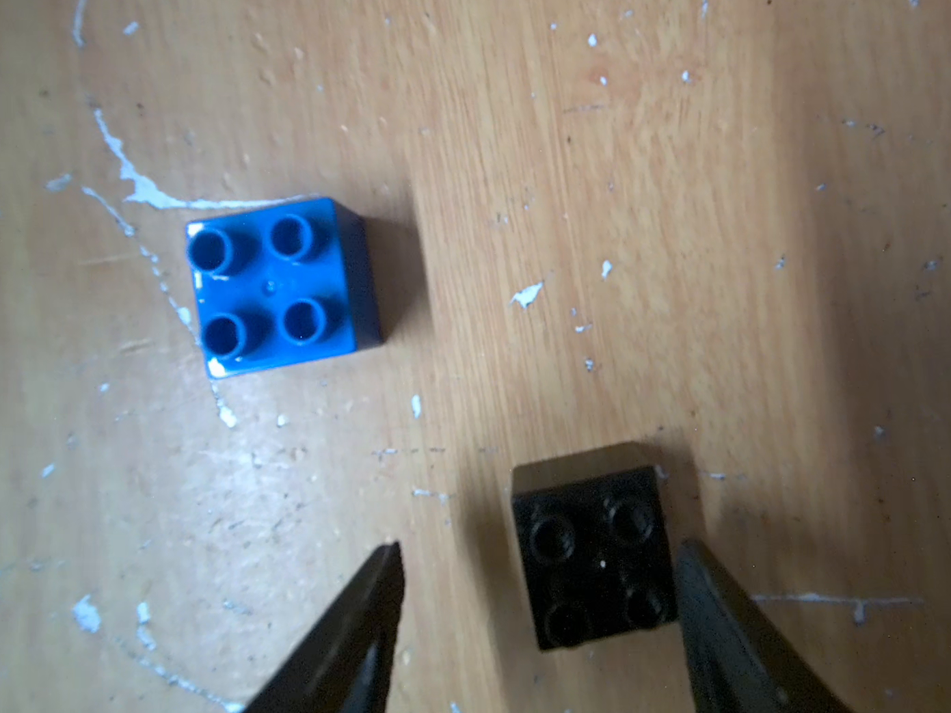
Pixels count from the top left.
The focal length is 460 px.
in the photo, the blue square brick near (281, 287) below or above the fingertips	above
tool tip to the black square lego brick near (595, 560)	1.4 centimeters
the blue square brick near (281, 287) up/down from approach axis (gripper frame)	up by 4.9 centimeters
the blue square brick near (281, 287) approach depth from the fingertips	2.3 centimeters
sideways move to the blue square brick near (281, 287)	left by 5.1 centimeters
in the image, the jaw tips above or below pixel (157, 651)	above
